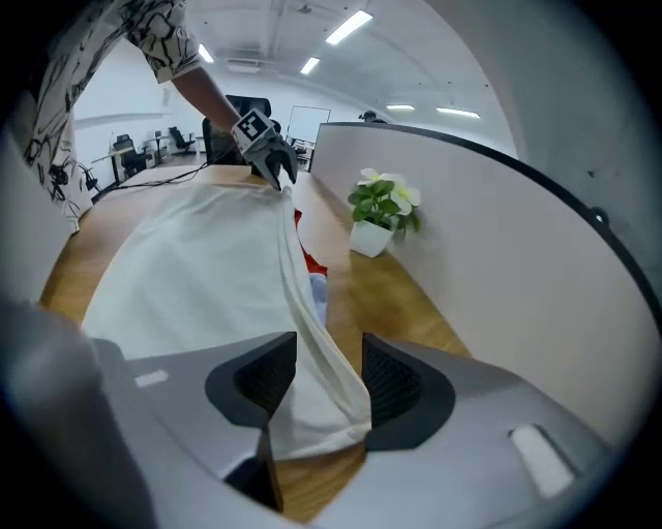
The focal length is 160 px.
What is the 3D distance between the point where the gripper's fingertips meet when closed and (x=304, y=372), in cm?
4.7

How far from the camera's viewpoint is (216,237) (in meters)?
0.209

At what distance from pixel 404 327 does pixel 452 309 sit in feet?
0.310

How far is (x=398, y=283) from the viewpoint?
251 millimetres

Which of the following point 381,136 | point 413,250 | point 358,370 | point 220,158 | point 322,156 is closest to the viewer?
point 358,370

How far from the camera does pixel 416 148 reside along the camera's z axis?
0.760 ft

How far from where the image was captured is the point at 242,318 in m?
0.134

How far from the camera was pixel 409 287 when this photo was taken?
0.250 meters

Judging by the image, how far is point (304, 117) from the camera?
320.0 centimetres

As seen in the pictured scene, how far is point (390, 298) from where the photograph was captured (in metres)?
0.221

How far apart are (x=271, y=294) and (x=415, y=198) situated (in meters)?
0.234

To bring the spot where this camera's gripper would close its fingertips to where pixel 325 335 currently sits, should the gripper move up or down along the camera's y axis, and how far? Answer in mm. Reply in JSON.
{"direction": "down", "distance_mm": 26}

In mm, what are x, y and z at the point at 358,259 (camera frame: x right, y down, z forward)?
(49, 3, 272)

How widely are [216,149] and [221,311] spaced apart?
3.784 ft

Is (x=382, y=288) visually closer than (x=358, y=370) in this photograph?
No

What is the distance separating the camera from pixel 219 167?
19.71 inches

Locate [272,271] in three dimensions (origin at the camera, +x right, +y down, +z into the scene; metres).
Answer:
(-0.074, 0.017, 0.193)

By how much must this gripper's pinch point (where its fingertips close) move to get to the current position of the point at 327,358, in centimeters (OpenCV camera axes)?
(0.4, 4.1, 2.5)

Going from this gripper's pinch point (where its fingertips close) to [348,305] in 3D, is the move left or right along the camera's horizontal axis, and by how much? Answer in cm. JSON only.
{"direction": "right", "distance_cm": 2.9}

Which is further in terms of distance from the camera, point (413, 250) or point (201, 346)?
point (413, 250)

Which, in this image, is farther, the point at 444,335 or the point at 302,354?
the point at 444,335

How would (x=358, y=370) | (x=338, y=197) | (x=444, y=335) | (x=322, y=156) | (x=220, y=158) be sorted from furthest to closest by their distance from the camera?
(x=220, y=158), (x=322, y=156), (x=338, y=197), (x=444, y=335), (x=358, y=370)

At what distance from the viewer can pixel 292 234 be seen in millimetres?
261

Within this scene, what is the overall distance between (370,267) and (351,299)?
8.6 centimetres

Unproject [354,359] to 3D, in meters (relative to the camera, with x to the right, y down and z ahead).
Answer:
(0.024, 0.103, 0.141)

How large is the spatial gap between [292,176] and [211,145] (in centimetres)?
91.0

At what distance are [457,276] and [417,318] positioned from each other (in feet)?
0.292
